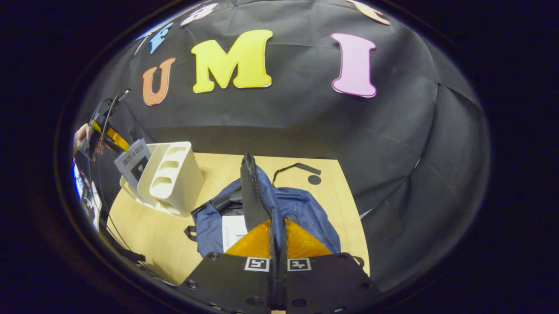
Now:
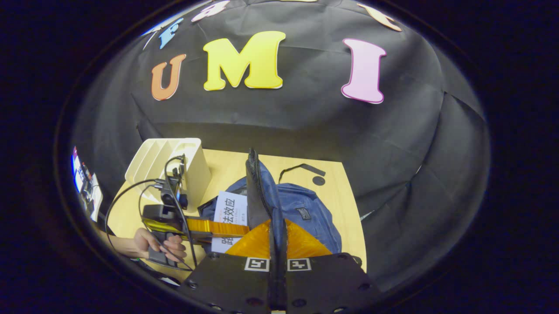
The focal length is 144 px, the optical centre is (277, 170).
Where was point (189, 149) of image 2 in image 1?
[180, 153]
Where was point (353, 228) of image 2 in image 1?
[352, 227]
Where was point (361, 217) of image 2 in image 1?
[361, 215]
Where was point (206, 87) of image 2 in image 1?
[195, 90]
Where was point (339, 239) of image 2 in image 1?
[337, 239]
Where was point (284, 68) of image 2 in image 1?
[272, 66]
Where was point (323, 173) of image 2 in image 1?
[318, 172]
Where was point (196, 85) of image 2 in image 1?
[186, 88]
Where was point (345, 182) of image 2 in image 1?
[342, 179]
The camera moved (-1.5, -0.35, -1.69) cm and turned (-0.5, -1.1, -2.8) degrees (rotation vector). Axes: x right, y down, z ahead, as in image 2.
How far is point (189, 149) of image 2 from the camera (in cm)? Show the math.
In image 1: (180, 153)
Lens distortion: too large to triangulate
Depth by eye: about 44.8 cm
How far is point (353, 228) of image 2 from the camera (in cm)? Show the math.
In image 1: (352, 227)
Lens distortion: too large to triangulate
Depth by eye: about 43.7 cm
